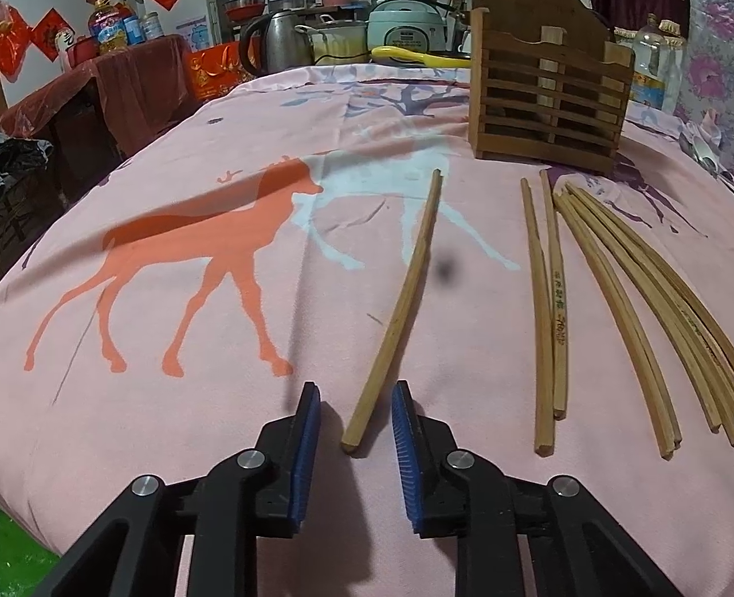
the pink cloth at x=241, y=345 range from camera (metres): 0.146
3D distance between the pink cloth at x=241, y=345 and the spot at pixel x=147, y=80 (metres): 1.881
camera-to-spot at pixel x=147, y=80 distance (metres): 1.255
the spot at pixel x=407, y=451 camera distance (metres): 0.087
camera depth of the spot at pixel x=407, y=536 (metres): 0.090
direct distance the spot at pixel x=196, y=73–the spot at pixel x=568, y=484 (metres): 2.242
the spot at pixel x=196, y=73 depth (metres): 1.547
